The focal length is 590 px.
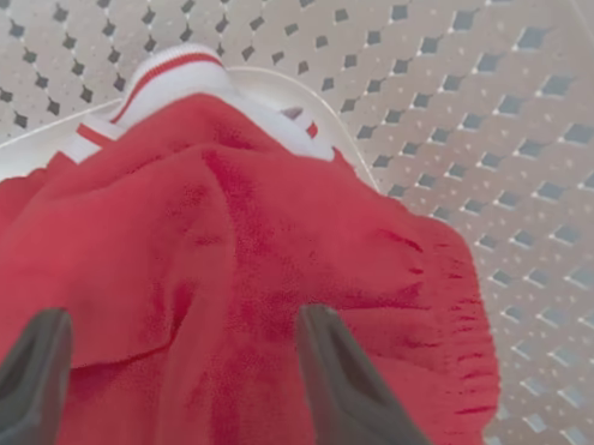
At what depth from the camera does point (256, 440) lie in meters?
0.115

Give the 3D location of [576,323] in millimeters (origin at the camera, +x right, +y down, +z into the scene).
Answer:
(83, 31, 191)

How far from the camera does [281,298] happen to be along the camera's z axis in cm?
12.7

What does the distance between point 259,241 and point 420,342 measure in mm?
42

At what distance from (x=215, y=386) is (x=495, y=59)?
0.124m

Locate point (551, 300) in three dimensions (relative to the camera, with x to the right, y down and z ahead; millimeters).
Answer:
(78, 25, 198)

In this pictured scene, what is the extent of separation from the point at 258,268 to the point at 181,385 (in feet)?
0.100

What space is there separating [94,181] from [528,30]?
0.117 m

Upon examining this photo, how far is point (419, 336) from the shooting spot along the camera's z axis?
0.448 ft

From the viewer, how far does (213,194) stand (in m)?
0.128

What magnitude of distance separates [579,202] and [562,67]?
0.123ft

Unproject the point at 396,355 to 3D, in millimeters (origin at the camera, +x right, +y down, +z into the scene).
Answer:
(21, 29, 132)

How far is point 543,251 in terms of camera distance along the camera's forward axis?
0.641 feet

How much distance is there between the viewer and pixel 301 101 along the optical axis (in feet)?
0.786

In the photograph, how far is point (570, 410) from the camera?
19.9cm

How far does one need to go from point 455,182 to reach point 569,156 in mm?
48

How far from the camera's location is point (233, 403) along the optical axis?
0.115 m

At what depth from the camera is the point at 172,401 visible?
11.2cm
